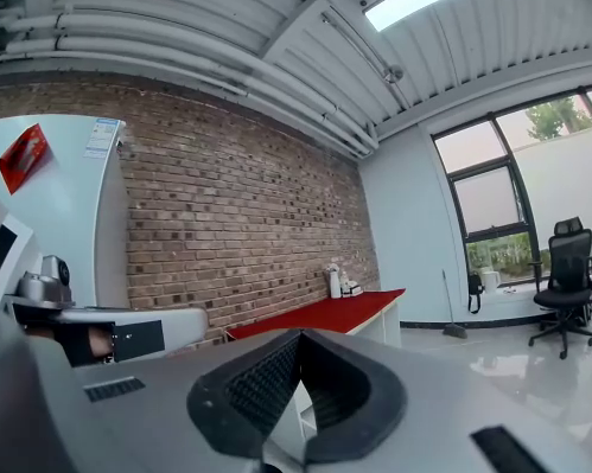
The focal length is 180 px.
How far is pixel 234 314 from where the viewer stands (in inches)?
40.45

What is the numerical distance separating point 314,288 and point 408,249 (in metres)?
1.447

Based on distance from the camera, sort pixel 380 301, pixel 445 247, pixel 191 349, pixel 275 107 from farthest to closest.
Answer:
1. pixel 445 247
2. pixel 275 107
3. pixel 380 301
4. pixel 191 349

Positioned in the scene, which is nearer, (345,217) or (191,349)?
(191,349)

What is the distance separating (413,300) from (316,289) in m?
1.472

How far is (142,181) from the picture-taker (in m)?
0.821

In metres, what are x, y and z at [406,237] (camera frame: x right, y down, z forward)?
(1.443, 0.010, 2.111)

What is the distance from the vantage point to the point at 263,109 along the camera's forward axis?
153.5 centimetres

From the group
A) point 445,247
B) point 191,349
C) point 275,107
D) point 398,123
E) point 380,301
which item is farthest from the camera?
point 398,123

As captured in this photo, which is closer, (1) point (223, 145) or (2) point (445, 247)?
(1) point (223, 145)

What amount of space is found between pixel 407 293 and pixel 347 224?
124.1 cm

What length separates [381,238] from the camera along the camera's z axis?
2379 mm

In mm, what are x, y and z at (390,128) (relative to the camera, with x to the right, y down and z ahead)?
(1338, -1541, 2138)

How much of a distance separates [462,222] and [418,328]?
1490 mm

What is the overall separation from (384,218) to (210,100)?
2.434 metres

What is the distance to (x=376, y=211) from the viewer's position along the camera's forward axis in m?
2.436

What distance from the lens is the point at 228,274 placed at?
1064mm

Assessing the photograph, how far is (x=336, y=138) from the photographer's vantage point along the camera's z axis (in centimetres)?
208.9

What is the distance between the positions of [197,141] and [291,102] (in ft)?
3.061

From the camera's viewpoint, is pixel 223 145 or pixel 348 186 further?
pixel 348 186

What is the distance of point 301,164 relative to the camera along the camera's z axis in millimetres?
1763

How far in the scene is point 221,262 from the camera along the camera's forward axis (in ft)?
3.449

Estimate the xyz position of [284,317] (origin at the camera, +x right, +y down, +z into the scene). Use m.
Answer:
(-0.082, 0.551, 1.149)
